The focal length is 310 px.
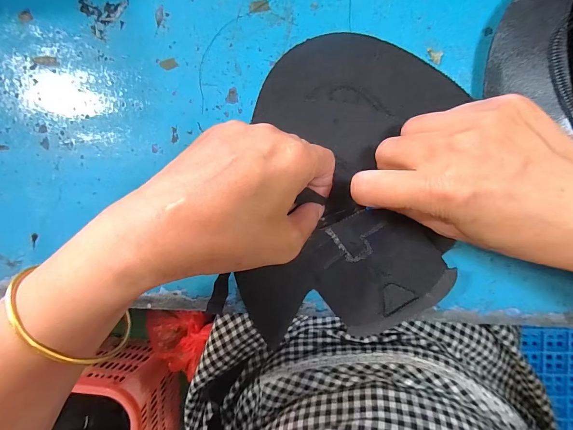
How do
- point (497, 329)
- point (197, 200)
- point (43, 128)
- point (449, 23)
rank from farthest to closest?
point (497, 329)
point (43, 128)
point (449, 23)
point (197, 200)

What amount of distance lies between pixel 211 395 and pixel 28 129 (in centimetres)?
31.9

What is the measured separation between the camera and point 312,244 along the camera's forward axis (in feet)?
0.74

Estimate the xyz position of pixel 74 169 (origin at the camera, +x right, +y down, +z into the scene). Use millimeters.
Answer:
(-166, -35, 240)

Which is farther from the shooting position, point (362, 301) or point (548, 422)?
point (548, 422)

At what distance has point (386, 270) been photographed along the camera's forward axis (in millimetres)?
217

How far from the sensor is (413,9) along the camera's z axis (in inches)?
8.38

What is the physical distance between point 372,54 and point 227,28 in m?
0.11

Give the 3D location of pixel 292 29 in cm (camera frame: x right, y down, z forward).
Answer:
(0.4, -13.4, 22.1)

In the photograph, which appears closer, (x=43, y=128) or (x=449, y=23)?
(x=449, y=23)

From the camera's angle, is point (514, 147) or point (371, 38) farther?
point (371, 38)

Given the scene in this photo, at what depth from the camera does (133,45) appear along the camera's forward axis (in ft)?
0.76

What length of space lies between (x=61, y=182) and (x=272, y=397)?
0.27 m

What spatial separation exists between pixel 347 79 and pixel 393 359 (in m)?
0.26

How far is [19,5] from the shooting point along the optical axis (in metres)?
0.24

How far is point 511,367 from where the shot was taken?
34.3 cm

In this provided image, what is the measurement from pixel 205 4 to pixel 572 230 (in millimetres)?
261

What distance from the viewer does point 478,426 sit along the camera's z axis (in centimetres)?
25.1

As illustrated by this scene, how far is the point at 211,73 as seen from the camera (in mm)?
228

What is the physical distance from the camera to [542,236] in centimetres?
14.3

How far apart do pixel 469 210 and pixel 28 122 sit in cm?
31.3

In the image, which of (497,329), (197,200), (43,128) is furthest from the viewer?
(497,329)

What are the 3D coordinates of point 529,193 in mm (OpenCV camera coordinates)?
(110, -10, 139)
